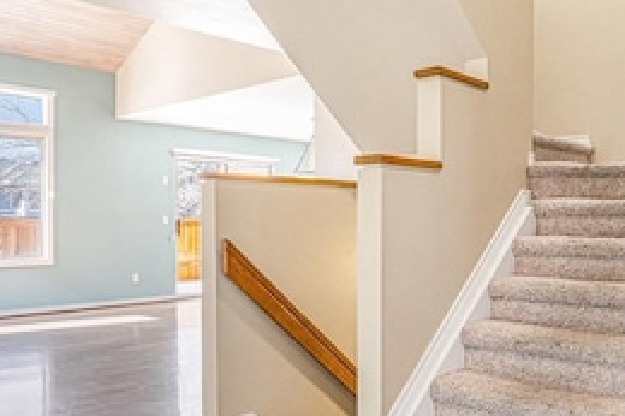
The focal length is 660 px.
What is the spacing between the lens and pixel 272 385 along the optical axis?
141 inches

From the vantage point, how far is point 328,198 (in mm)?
3910

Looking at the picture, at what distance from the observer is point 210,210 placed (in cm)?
341

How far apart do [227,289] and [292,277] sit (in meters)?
0.41

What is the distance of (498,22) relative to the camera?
3286mm

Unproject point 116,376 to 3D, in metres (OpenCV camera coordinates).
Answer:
(-1.36, 1.20, 4.67)

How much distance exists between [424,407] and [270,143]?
8.05 meters

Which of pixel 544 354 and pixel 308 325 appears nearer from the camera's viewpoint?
pixel 544 354

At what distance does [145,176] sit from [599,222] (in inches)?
274

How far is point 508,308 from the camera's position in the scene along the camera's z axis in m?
3.01

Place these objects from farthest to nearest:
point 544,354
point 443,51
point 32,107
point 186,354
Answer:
point 32,107, point 186,354, point 443,51, point 544,354

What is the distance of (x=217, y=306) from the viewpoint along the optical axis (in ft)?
11.2

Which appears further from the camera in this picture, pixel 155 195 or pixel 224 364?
pixel 155 195

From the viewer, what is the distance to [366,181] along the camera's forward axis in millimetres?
2594

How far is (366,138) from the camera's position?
3981 mm

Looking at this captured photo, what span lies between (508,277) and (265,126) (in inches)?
261

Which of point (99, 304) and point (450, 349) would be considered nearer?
point (450, 349)

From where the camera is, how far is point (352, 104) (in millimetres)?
3931

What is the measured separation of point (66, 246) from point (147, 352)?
3.26m

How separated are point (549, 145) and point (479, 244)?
44.8 inches

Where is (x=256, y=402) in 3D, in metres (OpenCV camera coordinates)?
(-0.29, 1.05, 3.48)

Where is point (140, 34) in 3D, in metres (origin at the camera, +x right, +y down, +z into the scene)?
(-2.04, -2.06, 8.21)

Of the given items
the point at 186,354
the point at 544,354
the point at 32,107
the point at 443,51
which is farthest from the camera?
the point at 32,107
